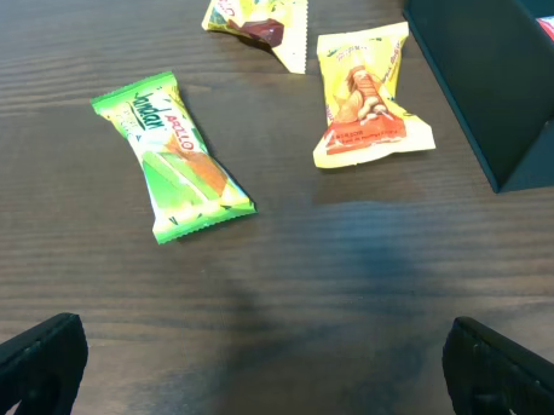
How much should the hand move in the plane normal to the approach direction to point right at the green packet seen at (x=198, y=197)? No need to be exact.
The gripper should go 3 cm left and 2 cm down.
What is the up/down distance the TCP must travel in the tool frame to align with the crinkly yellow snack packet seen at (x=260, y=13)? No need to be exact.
Jog 7 cm up.
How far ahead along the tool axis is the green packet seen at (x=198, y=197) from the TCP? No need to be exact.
Estimated 12 cm.
